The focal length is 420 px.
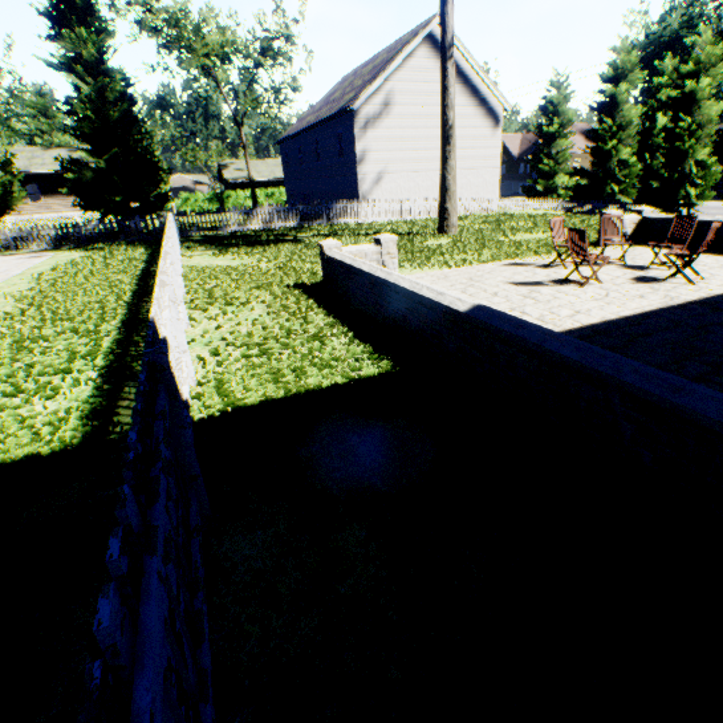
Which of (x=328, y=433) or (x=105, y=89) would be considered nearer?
(x=328, y=433)

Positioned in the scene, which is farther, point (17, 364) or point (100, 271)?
point (100, 271)

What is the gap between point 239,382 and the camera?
5357 mm

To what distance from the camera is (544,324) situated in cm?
645

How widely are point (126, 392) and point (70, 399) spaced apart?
0.59 meters

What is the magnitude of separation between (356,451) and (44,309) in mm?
9048

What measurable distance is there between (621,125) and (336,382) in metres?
34.3

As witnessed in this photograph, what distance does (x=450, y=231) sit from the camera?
17101mm

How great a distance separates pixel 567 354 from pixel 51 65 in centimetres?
2790

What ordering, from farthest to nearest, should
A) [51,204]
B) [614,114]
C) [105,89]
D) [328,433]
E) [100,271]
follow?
[51,204] > [614,114] > [105,89] > [100,271] > [328,433]

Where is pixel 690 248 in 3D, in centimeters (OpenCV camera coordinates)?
(918, -314, 1130)

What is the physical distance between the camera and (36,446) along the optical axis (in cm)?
430

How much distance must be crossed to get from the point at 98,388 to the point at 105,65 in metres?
24.0

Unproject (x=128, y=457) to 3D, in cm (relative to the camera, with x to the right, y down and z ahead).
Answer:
(-85, 35, 160)

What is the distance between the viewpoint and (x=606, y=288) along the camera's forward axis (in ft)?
26.6

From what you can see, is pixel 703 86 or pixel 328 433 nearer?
pixel 328 433

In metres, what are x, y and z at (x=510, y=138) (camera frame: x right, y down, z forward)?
(27.80, -41.51, 77.60)

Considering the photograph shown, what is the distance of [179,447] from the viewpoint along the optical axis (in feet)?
9.33

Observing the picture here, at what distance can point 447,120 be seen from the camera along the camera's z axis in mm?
15745

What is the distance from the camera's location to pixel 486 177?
91.2ft

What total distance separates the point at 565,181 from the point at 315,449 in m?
38.4

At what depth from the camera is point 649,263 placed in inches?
375

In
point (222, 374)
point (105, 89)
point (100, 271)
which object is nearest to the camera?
point (222, 374)
